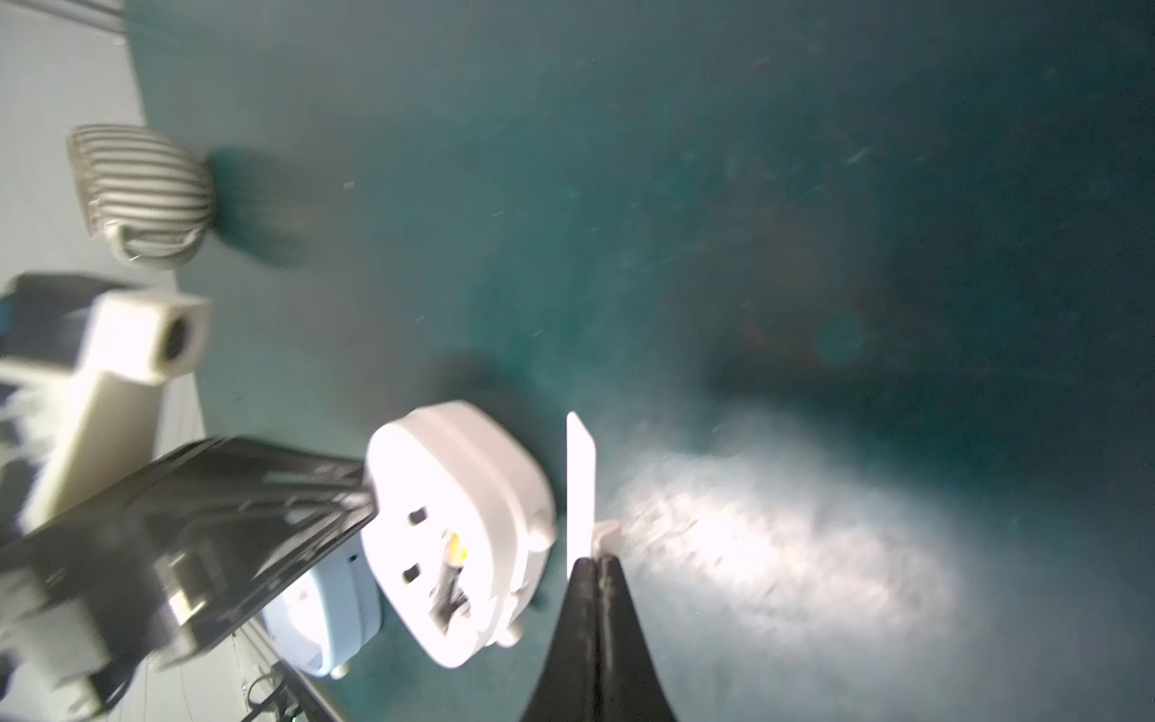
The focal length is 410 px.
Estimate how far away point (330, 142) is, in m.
0.26
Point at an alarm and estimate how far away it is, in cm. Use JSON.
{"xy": [456, 524], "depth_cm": 16.1}
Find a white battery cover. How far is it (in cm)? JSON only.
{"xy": [580, 488], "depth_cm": 11.3}
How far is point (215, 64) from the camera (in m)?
0.35
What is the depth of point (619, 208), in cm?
14.7
